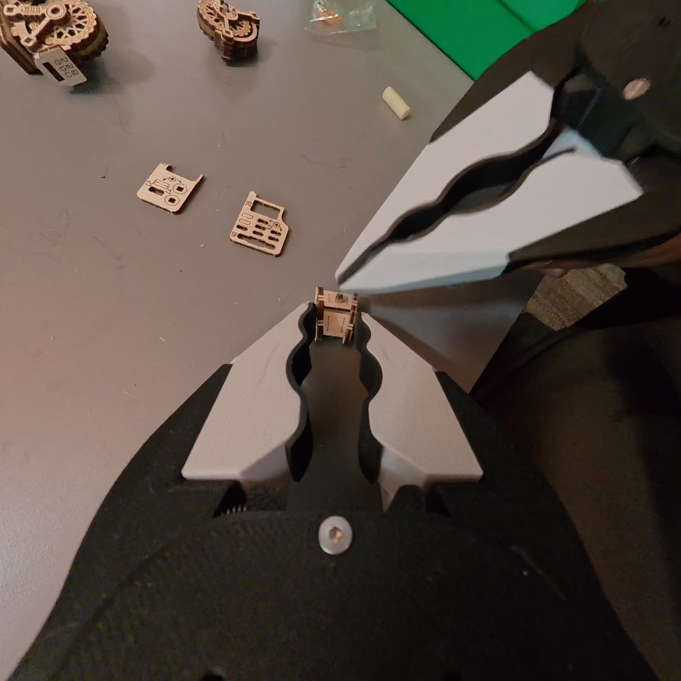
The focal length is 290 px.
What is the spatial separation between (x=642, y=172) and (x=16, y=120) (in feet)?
0.919

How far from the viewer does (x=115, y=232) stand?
0.145 meters

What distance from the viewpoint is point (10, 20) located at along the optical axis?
0.151m

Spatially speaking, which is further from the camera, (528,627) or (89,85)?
(89,85)

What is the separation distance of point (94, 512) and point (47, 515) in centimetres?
1.5

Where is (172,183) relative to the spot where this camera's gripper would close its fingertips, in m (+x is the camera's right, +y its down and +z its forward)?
(-0.093, -0.073, 0.006)

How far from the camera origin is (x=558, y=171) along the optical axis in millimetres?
97

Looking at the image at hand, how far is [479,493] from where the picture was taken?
0.061 metres

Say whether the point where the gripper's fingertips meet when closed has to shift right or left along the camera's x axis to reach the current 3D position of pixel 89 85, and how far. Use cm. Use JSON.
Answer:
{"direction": "left", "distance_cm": 14.8}

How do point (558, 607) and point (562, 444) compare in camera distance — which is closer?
point (558, 607)

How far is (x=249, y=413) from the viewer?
78 mm

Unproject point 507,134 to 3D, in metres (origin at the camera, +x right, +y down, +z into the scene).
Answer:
(0.061, -0.075, 0.105)

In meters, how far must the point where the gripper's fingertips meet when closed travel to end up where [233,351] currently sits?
0.057

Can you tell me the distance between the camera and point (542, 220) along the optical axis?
9.7cm

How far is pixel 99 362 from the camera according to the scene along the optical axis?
0.409ft

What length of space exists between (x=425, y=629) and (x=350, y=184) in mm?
216

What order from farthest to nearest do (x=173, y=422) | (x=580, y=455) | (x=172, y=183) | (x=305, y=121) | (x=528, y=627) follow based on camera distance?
(x=305, y=121) → (x=172, y=183) → (x=580, y=455) → (x=173, y=422) → (x=528, y=627)

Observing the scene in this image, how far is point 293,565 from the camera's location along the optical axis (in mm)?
46

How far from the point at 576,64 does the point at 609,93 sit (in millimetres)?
17

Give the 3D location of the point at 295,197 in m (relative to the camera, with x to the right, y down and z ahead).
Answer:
(-0.029, -0.091, 0.182)

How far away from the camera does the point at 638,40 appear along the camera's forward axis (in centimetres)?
9.2

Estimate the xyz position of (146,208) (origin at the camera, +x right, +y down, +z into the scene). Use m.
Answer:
(-0.104, -0.071, 0.154)

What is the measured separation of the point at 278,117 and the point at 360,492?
243mm

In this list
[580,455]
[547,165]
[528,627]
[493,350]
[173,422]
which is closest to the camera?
[528,627]

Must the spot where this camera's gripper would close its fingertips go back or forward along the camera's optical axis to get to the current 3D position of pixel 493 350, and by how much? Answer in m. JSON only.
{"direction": "forward", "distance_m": 0.028}

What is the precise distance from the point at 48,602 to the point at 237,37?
1.029 feet

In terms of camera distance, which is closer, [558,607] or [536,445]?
[558,607]
